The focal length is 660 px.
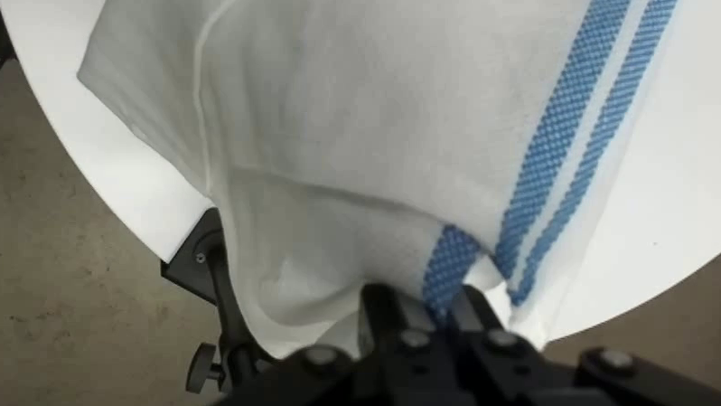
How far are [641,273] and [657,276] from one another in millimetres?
23

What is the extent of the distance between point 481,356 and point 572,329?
736 mm

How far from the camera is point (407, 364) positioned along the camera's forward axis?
0.12m

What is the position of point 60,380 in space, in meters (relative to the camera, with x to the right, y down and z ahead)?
(-0.679, 0.400, 1.425)

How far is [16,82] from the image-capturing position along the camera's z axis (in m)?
1.21

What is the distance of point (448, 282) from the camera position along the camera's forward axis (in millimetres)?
147

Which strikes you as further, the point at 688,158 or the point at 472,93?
the point at 688,158

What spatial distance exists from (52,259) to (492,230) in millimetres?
1361

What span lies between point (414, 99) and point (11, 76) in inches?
49.76

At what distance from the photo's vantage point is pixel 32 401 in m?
1.42

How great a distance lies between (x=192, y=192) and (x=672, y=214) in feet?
1.81

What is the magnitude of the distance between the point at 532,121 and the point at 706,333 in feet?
6.92

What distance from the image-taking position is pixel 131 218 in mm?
606

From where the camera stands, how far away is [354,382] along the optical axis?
120 mm

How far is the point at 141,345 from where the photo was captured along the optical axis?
1.45m

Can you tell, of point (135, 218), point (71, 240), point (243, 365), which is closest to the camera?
point (243, 365)

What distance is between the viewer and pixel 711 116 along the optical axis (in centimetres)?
77.2

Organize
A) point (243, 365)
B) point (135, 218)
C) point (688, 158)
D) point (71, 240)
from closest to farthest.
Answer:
point (243, 365) → point (135, 218) → point (688, 158) → point (71, 240)

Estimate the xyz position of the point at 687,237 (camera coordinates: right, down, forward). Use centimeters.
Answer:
(38.3, 4.2, 82.5)

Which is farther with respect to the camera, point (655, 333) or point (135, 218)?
point (655, 333)

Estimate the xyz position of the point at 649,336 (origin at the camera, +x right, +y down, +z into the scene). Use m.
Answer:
(0.808, 0.380, 1.941)

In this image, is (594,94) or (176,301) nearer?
(594,94)

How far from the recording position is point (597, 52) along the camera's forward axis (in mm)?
141
